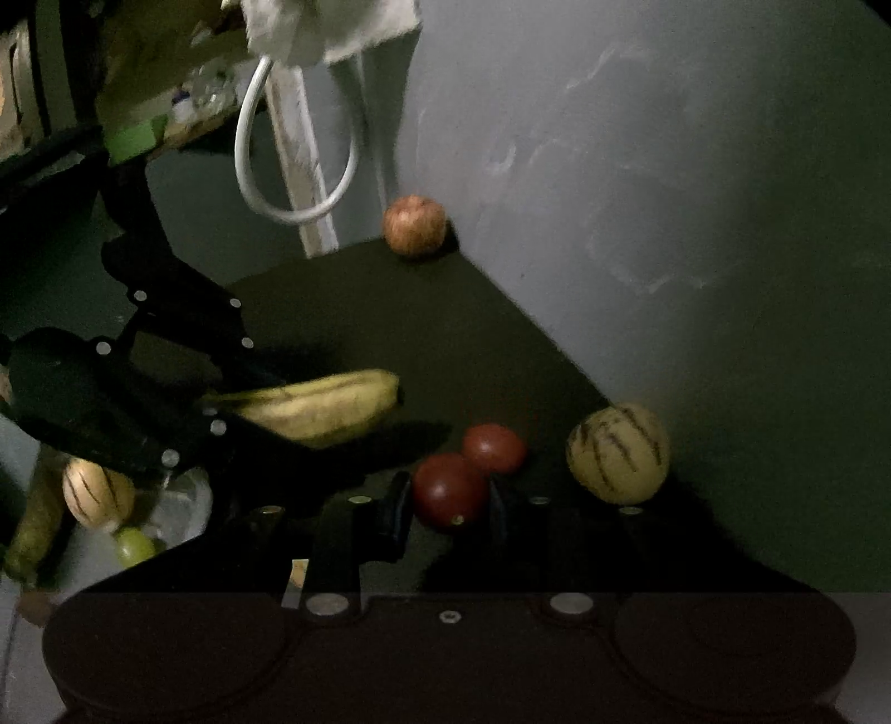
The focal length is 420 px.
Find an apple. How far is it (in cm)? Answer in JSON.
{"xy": [415, 224], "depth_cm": 36.9}
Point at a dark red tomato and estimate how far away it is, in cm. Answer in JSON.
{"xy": [449, 490], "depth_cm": 12.6}
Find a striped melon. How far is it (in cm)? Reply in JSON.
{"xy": [618, 454], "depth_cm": 17.3}
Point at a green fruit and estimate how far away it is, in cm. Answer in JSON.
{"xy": [134, 546], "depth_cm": 17.5}
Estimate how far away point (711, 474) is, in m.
0.185
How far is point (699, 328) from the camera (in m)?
0.168
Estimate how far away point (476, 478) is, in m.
0.131
